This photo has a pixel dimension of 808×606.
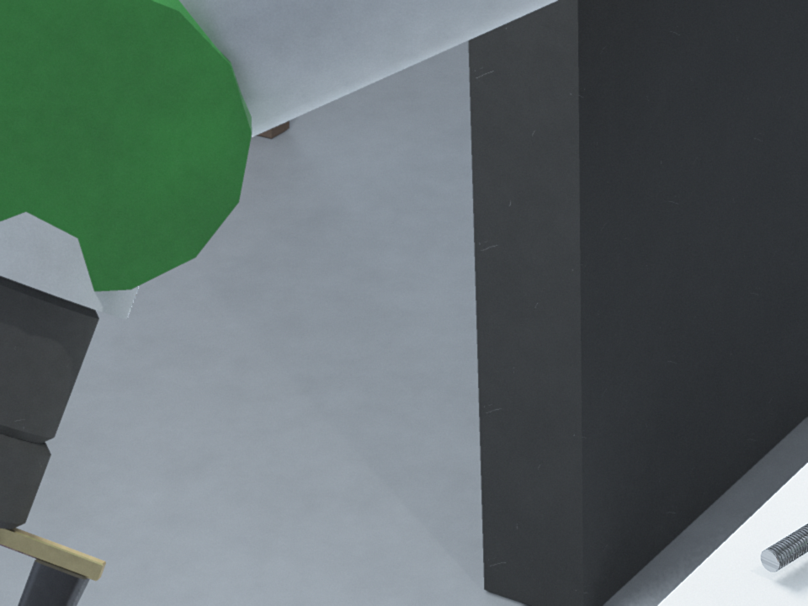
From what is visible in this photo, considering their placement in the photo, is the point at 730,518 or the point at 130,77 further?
the point at 730,518

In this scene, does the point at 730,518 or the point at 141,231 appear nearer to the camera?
the point at 141,231

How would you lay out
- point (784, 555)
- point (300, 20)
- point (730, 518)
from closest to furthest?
point (300, 20) → point (784, 555) → point (730, 518)

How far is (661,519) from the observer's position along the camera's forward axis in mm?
2669

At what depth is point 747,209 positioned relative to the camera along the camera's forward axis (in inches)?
105.09

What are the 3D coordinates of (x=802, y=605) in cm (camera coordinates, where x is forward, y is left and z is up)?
(125.6, -18.6, -14.1)

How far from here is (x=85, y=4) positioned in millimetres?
800

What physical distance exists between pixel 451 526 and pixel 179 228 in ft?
6.349

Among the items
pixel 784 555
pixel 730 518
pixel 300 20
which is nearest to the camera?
pixel 300 20

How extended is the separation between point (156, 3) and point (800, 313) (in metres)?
2.098

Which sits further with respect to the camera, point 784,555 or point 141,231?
point 784,555

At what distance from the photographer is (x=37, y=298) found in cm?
84.1

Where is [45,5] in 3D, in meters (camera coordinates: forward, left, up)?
(0.799, 0.106, 0.088)

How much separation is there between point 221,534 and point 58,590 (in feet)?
6.245

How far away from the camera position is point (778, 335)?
280.2 cm

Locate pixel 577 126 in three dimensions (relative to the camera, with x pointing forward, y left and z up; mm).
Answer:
(2344, -151, 154)

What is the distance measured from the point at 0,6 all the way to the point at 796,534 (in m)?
0.608

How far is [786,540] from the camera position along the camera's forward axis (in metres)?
1.280

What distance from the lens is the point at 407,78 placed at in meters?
3.839

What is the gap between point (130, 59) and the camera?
0.808m

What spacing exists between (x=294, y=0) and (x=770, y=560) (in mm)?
558

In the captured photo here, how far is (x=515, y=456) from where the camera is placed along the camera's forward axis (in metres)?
2.541

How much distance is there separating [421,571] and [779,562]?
4.662 ft
